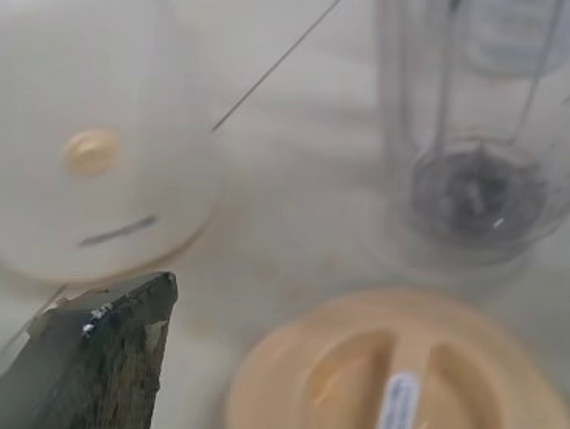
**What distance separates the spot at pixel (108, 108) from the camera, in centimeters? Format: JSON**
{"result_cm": 27.6}

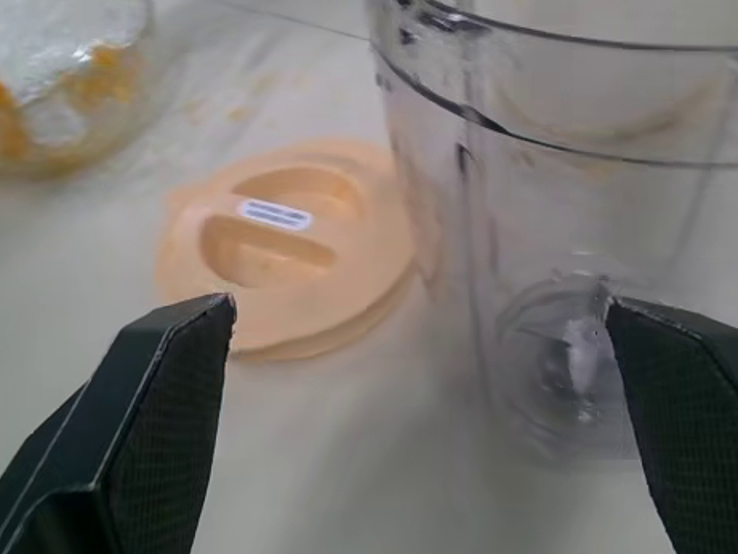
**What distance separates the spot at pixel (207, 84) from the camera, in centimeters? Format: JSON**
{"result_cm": 44.5}

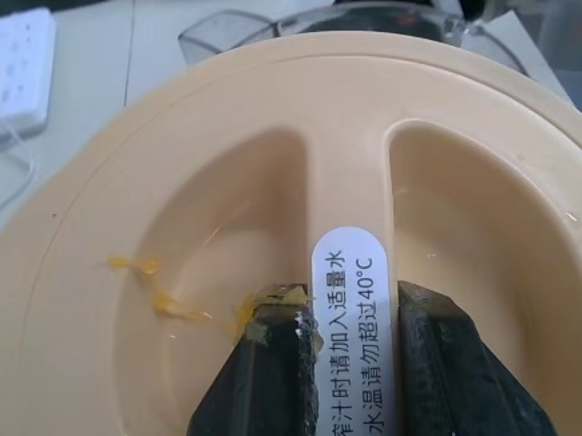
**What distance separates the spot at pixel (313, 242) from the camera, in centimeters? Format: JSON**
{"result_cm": 9.6}

